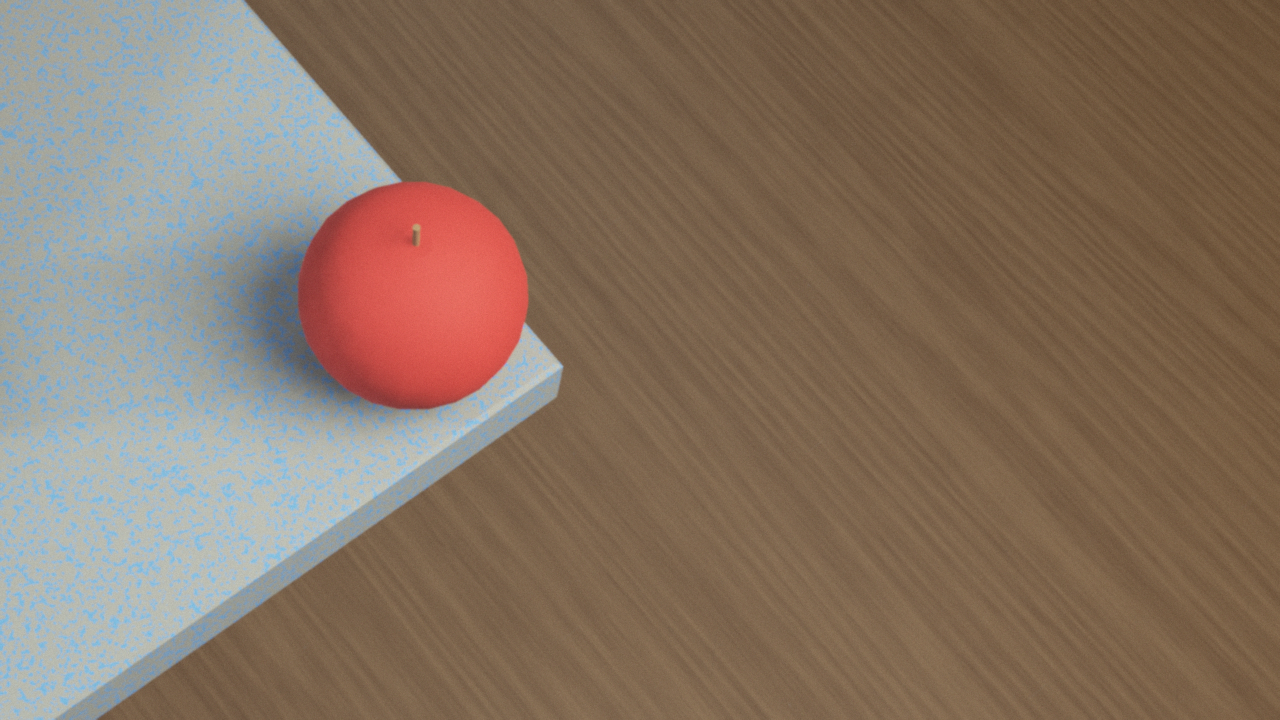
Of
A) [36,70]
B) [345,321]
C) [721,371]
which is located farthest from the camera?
[721,371]

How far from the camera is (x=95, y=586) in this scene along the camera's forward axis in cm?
60.1

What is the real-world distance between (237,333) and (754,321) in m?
1.150

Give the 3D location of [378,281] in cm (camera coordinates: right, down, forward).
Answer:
(-8.4, -2.5, 58.7)

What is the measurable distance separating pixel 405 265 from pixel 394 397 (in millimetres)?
47

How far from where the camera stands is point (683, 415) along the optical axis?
171.5cm

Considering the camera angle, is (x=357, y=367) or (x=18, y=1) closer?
(x=357, y=367)

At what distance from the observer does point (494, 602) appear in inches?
63.35

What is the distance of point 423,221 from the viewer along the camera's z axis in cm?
59.7

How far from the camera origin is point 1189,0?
6.640 feet

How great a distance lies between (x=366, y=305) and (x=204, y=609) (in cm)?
11.6

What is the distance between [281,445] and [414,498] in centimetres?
101.8

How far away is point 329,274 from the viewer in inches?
23.40

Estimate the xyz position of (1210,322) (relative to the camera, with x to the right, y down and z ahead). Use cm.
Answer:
(57.7, -3.8, 183.8)

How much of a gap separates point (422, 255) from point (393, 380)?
4.3 cm

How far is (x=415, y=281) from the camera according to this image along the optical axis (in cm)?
58.8

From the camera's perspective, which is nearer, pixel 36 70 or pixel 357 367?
pixel 357 367

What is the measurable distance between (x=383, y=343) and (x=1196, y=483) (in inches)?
52.19

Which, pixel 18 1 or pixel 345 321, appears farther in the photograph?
pixel 18 1

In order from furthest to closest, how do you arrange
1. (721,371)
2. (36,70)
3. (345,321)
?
1. (721,371)
2. (36,70)
3. (345,321)

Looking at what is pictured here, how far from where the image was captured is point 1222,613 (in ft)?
5.567

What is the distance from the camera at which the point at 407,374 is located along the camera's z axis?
0.595 metres

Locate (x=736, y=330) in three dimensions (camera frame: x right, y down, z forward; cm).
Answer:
(9.4, -2.9, 176.3)
